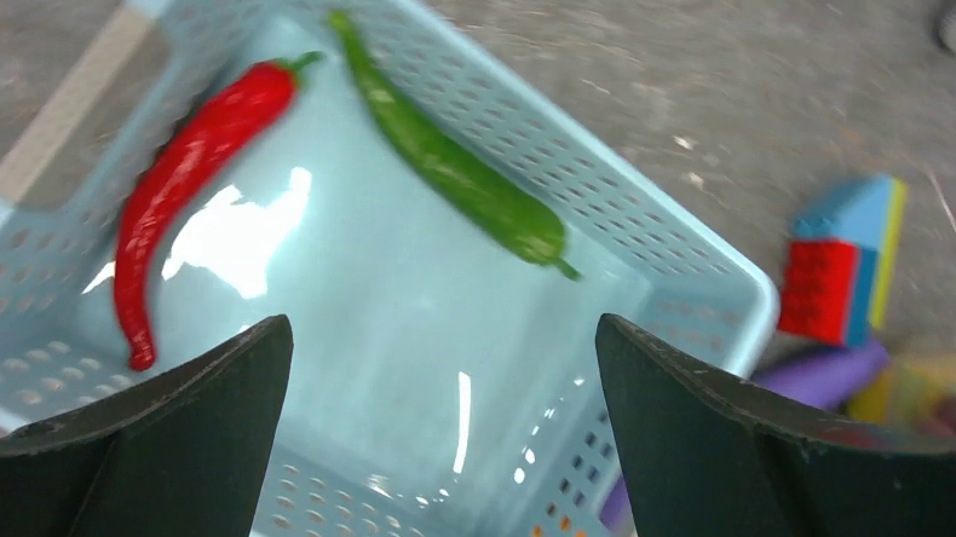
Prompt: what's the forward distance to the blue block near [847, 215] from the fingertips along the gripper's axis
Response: Estimated 14.7 centimeters.

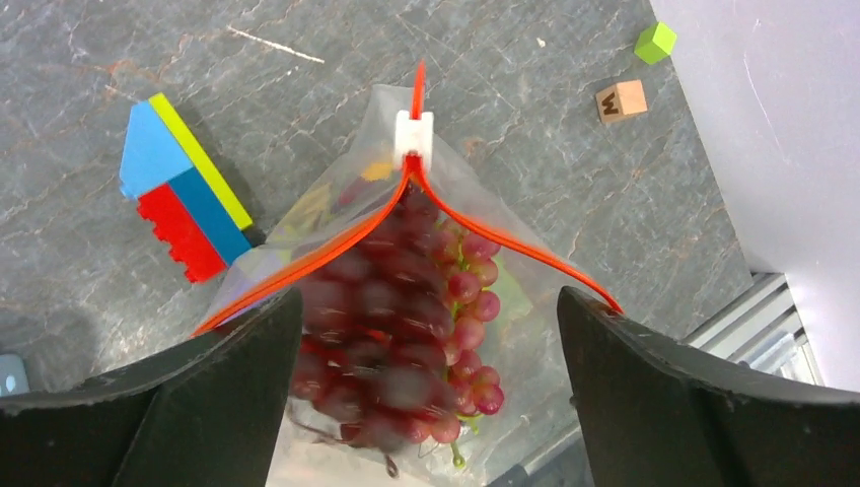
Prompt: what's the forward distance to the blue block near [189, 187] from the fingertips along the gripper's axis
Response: Estimated 12.0 centimeters.

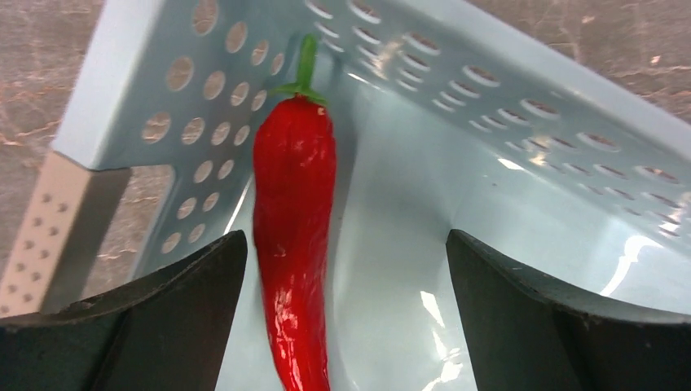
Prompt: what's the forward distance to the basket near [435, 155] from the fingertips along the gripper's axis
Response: Estimated 2.5 centimeters.

